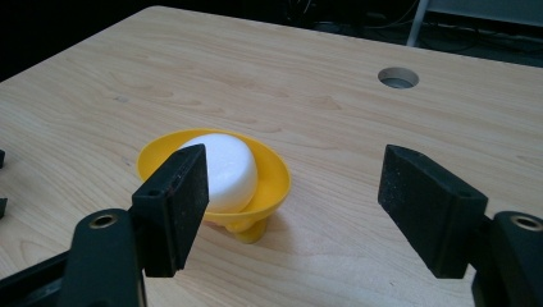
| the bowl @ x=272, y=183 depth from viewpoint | 212 millimeters |
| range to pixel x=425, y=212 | 78 millimeters |
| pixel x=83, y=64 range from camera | 455 millimeters |
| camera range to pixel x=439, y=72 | 359 millimeters |
